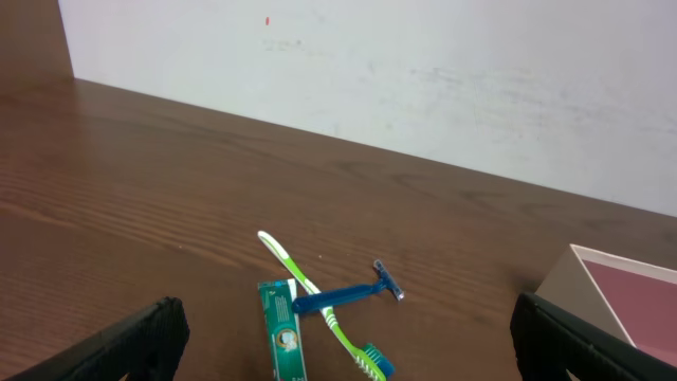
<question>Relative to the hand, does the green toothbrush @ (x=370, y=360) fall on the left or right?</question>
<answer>Right</answer>
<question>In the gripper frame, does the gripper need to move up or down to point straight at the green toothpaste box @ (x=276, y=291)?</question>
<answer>Down</answer>
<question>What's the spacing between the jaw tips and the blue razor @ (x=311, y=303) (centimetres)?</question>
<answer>20.1cm</answer>
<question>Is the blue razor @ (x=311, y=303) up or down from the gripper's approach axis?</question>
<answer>Down</answer>
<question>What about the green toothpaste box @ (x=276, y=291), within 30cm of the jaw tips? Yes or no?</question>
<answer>Yes</answer>
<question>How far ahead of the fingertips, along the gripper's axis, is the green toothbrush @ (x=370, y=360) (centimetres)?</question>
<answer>10.4cm</answer>
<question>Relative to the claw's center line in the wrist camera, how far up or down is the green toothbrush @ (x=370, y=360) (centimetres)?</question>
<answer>Down by 15.4cm</answer>
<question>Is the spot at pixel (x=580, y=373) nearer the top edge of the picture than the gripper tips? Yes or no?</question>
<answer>No</answer>
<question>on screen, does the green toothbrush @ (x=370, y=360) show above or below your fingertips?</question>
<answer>Below</answer>
